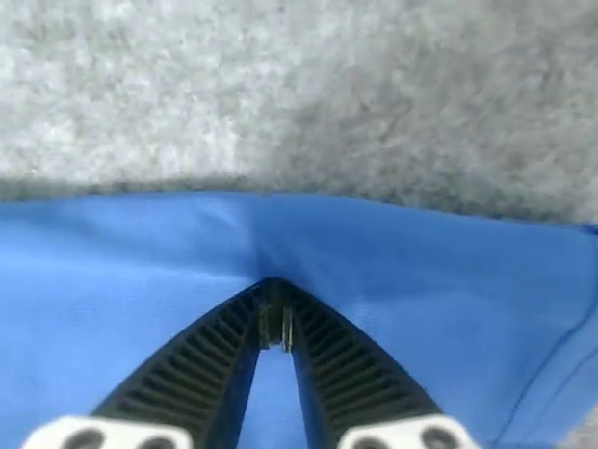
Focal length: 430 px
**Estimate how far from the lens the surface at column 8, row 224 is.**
0.113 m.

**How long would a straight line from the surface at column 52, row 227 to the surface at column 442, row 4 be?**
0.104 m.

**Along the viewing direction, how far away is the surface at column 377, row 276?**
0.112 m.

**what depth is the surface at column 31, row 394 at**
0.139 m.

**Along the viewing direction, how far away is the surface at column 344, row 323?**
0.107 m.

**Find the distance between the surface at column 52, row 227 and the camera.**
0.111 m.

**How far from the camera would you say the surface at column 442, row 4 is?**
0.088 m.

